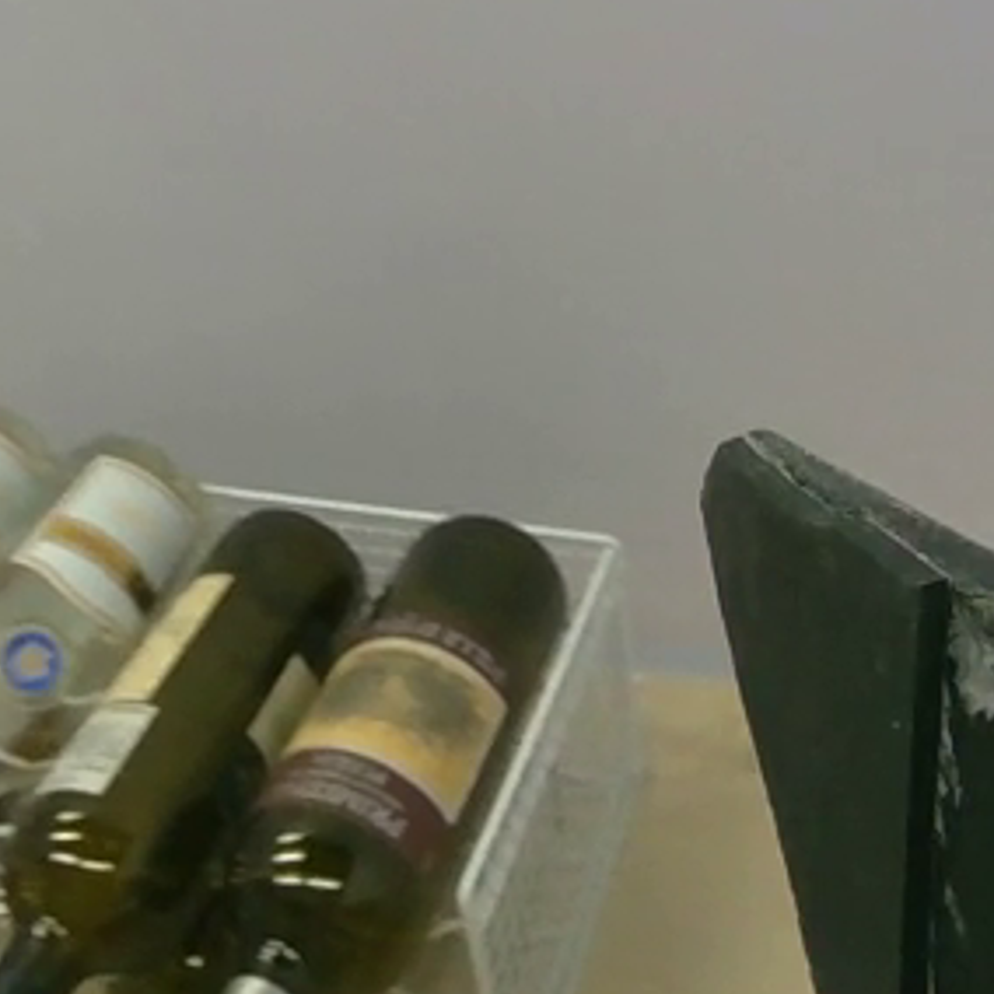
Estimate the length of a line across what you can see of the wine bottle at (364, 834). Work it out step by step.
Real size: about 7.0 cm
Edge pixels: (265, 790), (453, 874)
Apparent size = sqrt((453 - 265)^2 + (874 - 790)^2) = 206 px
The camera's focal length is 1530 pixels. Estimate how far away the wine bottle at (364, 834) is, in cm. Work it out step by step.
Distance = focal length * real size / apparent size = 1530 * 7.0 / 206 = 52.0 cm
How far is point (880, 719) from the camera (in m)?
0.109
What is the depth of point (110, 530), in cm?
66.7
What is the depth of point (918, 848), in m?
0.103
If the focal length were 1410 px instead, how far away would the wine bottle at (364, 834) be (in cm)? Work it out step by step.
Distance = focal length * real size / apparent size = 1410 * 7.0 / 206 = 47.9 cm
